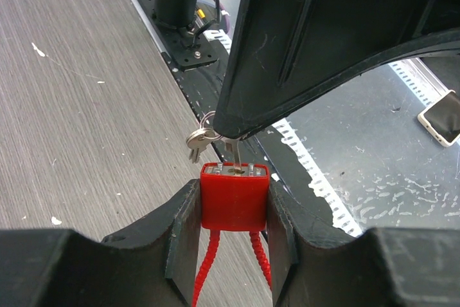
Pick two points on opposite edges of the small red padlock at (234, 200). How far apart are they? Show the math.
Actual span: about 3.1 cm
Edges: (234, 167), (234, 231)
Apparent span = 231 - 167 = 64 px
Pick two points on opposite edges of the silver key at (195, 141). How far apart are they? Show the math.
Actual span: about 1.1 cm
Edges: (188, 136), (205, 148)
Apparent span = sqrt((205 - 188)^2 + (148 - 136)^2) = 21 px
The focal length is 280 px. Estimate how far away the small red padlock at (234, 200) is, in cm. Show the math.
Depth = focal length * actual span / apparent span = 280 * 3.1 / 64 = 13.6 cm
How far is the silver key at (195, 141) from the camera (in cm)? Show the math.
Depth = focal length * actual span / apparent span = 280 * 1.1 / 21 = 14.7 cm
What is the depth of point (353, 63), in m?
0.105
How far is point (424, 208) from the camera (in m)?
0.432
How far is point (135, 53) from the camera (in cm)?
40.6
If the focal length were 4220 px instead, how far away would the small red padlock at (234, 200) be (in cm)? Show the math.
Depth = focal length * actual span / apparent span = 4220 * 3.1 / 64 = 204.4 cm
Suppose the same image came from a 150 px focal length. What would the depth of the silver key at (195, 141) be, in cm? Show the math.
Depth = focal length * actual span / apparent span = 150 * 1.1 / 21 = 7.9 cm
